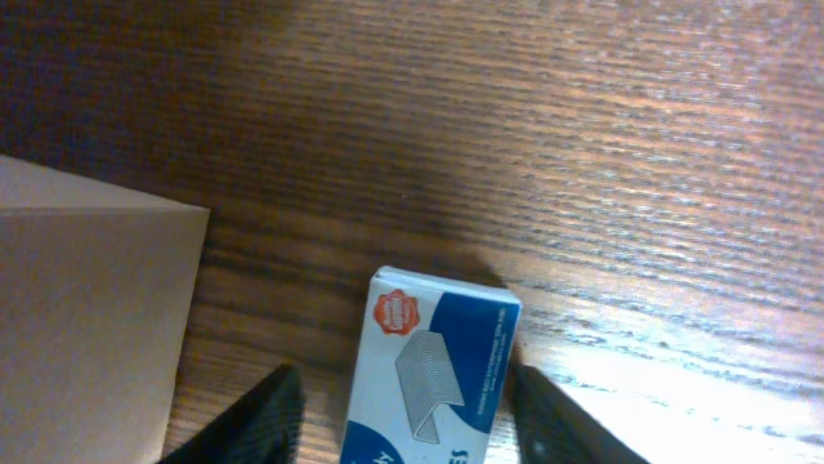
Estimate the left/right move needed to align the gripper with the box at pixel (439,321). Answer in cm.
That's 0.6 cm to the right.
Teleop check: in the wrist view, should I jog up or down to line up with the box at pixel (439,321), and how far? Answer in cm.
Looks like 2.0 cm up.
